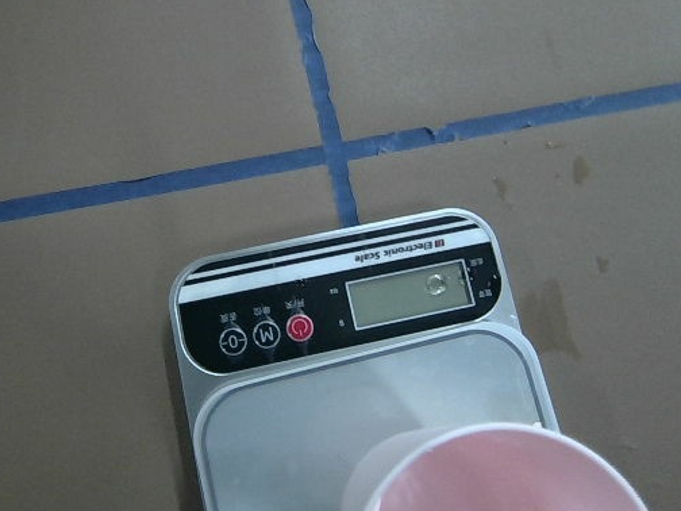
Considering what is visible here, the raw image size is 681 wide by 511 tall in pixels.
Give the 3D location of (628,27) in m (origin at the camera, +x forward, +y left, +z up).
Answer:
(0.336, -0.152, 0.120)

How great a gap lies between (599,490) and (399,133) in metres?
0.179

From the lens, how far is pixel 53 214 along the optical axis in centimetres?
28.9

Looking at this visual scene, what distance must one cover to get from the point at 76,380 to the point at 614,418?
24.9cm

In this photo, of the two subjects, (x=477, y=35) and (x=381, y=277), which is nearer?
(x=381, y=277)

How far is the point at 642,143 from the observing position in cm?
32.7

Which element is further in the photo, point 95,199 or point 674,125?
point 674,125

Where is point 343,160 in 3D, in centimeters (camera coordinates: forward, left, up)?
(30.8, -0.2, 4.7)

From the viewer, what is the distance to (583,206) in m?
0.318

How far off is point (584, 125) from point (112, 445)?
0.275m

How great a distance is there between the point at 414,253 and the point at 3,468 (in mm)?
205

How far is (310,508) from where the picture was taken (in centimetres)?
26.1

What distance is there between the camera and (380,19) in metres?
0.321

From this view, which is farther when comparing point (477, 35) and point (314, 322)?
point (477, 35)

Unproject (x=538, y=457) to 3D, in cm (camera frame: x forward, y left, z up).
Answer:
(22.2, -6.8, -7.0)

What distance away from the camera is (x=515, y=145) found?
0.319 metres

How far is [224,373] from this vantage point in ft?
0.878

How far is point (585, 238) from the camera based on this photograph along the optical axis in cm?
31.6

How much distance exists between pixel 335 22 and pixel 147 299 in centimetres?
16.7

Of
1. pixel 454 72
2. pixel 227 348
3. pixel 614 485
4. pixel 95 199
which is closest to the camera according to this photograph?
pixel 614 485

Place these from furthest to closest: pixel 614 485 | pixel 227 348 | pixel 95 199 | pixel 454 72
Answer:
1. pixel 454 72
2. pixel 95 199
3. pixel 227 348
4. pixel 614 485

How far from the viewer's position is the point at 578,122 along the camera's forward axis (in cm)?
32.5

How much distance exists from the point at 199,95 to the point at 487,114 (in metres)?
0.144
